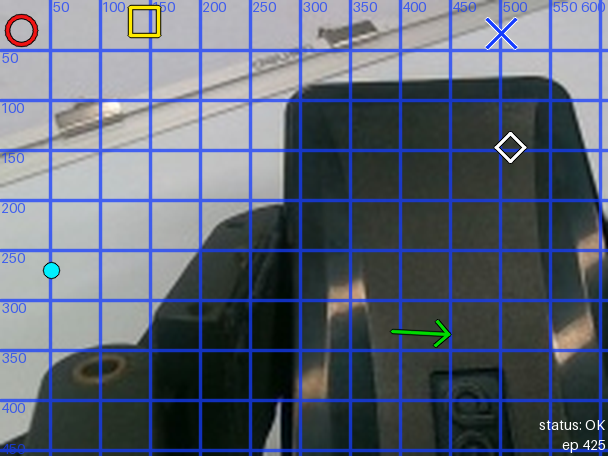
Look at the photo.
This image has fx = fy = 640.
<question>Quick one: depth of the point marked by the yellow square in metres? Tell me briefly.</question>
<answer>0.25 m from the camera.</answer>
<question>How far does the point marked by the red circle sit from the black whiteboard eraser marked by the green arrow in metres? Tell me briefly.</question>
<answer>The distance is about 0.22 m.</answer>
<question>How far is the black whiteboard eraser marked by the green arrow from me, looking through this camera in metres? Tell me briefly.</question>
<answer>About 0.08 m.</answer>
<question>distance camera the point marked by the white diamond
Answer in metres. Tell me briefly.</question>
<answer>0.09 m from the camera.</answer>
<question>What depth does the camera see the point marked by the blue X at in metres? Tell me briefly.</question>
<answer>Somewhere near 0.23 m.</answer>
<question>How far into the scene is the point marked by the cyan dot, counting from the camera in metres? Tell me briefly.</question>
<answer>Somewhere near 0.18 m.</answer>
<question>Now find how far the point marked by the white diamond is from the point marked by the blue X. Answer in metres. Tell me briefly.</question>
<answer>About 0.16 m.</answer>
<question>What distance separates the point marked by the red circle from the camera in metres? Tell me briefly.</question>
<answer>Its depth is about 0.24 m.</answer>
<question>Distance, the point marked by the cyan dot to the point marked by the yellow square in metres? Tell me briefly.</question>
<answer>Best guess: 0.11 m.</answer>
